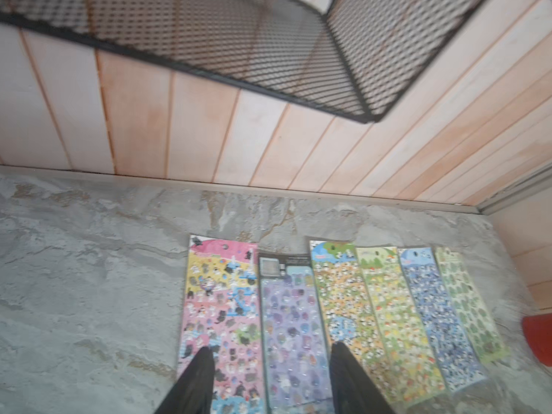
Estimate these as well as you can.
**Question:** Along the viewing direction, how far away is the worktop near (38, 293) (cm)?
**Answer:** 24 cm

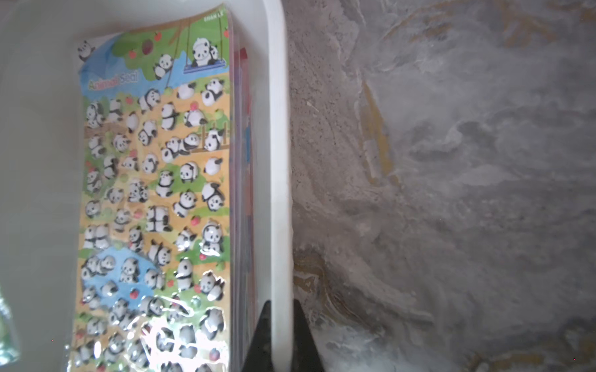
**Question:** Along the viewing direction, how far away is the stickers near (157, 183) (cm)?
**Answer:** 11 cm

